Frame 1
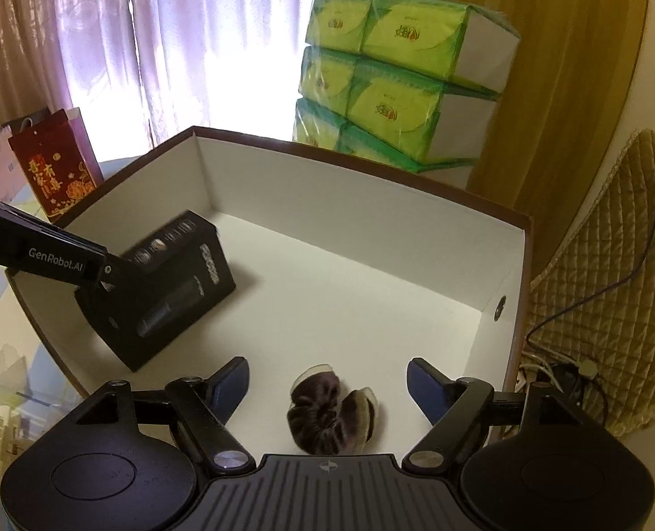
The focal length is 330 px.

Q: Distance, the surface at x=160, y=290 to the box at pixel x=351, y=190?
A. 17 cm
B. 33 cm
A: A
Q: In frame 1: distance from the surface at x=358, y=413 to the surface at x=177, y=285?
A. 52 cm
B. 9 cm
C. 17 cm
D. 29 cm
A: C
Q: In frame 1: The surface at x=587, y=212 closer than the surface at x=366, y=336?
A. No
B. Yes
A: A
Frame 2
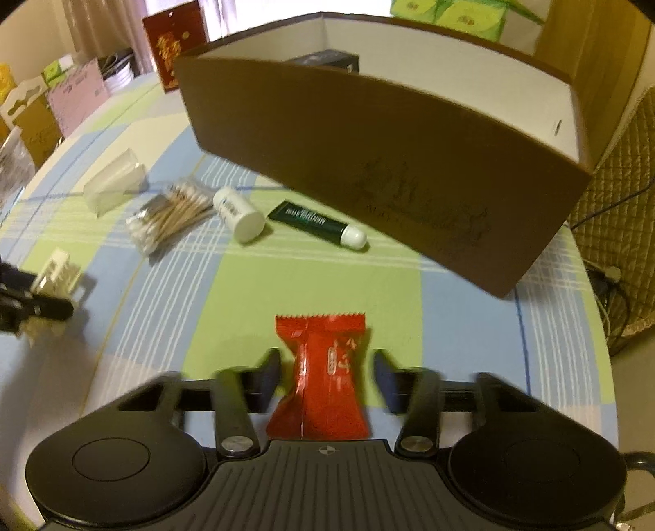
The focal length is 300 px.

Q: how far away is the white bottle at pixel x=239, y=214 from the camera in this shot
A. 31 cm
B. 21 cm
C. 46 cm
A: B
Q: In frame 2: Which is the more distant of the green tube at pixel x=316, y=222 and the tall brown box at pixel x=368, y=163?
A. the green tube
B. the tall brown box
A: A
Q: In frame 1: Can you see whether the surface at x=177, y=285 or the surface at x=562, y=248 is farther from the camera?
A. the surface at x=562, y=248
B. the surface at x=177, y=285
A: A
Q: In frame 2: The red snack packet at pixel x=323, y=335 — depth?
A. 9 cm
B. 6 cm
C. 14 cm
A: C
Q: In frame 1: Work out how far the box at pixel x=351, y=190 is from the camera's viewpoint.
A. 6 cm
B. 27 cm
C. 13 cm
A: B
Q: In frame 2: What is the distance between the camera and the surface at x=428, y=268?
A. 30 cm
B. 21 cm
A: B
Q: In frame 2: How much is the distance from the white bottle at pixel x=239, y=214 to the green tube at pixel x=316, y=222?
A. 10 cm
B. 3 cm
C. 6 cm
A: C
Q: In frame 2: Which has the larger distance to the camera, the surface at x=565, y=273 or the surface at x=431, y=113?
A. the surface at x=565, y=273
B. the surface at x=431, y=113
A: A
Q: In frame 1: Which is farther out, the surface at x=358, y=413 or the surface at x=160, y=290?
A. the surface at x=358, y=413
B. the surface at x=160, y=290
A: B
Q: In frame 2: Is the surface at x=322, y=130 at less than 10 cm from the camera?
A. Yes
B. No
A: B
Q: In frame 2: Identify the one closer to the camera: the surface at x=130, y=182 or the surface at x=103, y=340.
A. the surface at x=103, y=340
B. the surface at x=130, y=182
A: A
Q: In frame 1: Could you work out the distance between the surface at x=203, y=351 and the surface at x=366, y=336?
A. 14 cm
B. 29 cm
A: A
